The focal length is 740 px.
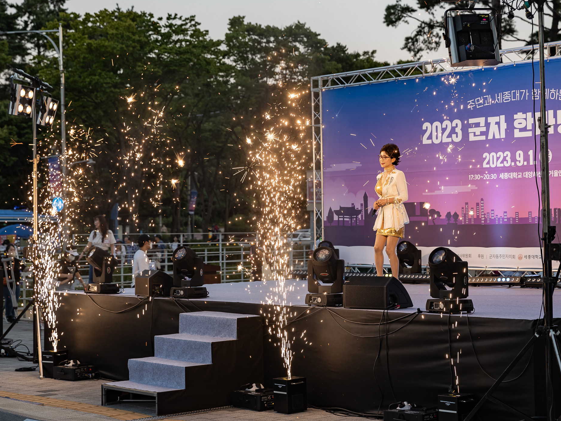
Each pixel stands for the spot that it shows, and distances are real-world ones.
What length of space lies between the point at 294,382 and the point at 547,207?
2472mm

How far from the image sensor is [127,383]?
6.33m

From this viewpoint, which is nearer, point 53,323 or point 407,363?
point 407,363

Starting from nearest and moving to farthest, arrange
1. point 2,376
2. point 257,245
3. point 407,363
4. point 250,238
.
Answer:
point 407,363
point 2,376
point 257,245
point 250,238

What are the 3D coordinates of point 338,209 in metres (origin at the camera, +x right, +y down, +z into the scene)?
(1.00, -0.02, 12.80)

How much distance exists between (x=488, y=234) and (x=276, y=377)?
5.52 meters

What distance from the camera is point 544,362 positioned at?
4741mm

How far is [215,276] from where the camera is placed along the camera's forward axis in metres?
10.3

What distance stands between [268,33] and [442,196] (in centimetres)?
2254

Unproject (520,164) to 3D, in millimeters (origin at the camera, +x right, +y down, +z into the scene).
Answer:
(3379, -645, 10363)

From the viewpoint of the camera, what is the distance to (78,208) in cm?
3241

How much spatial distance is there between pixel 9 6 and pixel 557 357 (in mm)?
40283

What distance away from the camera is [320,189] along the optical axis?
1320 centimetres

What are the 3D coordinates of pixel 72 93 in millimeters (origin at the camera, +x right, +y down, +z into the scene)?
(-7164, -4022, 25941)

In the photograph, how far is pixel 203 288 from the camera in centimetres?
735

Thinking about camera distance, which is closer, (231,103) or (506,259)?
(506,259)

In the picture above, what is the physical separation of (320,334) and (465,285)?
4.41 ft

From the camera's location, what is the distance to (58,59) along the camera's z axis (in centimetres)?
2576

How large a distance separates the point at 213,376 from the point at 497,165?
6144 millimetres

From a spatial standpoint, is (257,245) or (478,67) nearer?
(478,67)

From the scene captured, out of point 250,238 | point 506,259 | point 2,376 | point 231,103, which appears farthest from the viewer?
point 231,103

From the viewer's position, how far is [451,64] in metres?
6.20

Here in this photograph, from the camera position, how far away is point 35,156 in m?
7.66
